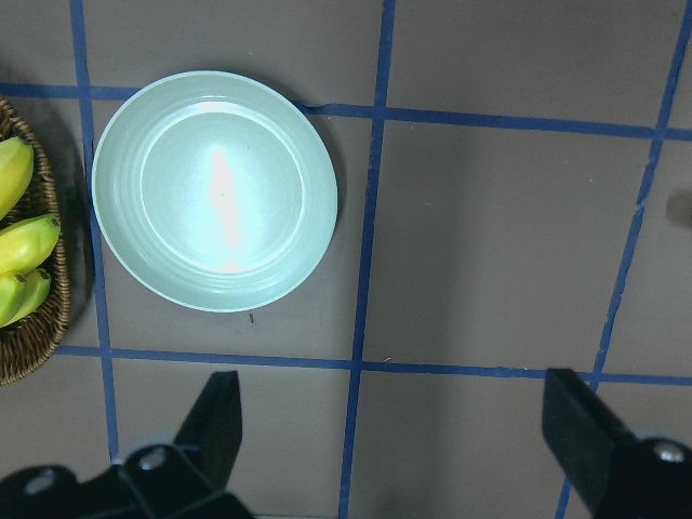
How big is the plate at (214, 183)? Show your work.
Actual span ≈ 19.4 cm
Opposite edges: (92, 191), (335, 191)
Span in the image = 335 − 92 = 243 px
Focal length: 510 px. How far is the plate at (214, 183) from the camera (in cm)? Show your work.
Distance from the camera = focal length × actual span ÷ span in the image = 510 × 19.4 ÷ 243 = 40.7 cm
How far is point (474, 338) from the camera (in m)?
0.48
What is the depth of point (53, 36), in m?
0.39
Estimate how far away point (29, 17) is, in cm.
38.6
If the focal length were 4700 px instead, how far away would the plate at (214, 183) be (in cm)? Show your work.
Distance from the camera = focal length × actual span ÷ span in the image = 4700 × 19.4 ÷ 243 = 375.2 cm
